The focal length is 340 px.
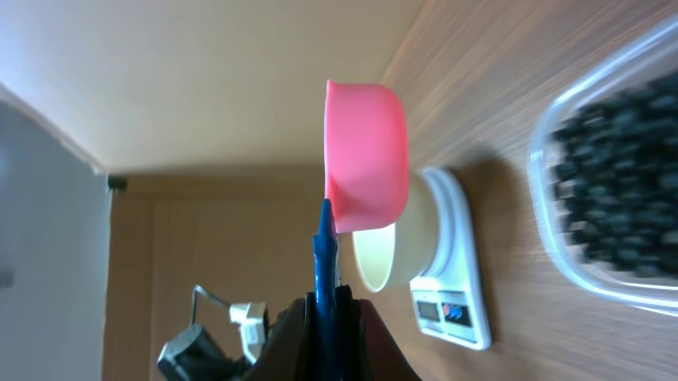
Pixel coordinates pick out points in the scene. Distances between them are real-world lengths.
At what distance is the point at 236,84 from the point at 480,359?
0.631 meters

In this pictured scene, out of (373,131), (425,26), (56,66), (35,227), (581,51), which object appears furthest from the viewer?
(35,227)

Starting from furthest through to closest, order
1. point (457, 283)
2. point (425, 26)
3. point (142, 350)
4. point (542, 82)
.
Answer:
point (142, 350) → point (425, 26) → point (457, 283) → point (542, 82)

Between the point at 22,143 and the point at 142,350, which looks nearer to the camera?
the point at 142,350

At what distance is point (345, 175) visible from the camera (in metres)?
0.132

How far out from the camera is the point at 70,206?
233.4 centimetres

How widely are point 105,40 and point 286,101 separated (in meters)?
0.349

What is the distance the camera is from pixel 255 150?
1.076 meters

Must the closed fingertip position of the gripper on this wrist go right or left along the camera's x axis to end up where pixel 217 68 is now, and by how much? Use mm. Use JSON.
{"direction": "left", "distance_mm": 221}

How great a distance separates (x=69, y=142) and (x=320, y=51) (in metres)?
0.771

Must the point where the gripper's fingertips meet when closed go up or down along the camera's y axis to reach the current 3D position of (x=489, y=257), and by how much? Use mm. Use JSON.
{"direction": "down", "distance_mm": 38}

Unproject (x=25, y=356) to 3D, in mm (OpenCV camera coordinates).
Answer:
(-1969, 1059, 2170)

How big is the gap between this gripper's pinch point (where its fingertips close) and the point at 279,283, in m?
1.114

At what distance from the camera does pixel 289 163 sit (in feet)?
3.973

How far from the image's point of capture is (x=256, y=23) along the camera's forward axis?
0.536 meters

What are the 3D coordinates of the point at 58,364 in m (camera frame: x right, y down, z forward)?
(-1.784, 1.128, 2.194)

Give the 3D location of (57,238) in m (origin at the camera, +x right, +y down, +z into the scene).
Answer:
(-1.875, 0.330, 2.294)

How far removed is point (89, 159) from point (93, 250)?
5.340ft

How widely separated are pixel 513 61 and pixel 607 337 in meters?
0.245

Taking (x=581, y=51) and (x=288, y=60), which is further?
(x=288, y=60)

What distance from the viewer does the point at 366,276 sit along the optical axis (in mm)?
471

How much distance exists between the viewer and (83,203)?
2.347 meters

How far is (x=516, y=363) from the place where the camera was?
330mm

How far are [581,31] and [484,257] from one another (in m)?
0.230

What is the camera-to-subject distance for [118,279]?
3.708ft

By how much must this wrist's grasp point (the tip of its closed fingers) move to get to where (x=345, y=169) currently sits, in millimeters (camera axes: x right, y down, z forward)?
(4, -43, 38)

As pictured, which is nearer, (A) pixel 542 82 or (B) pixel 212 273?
(A) pixel 542 82
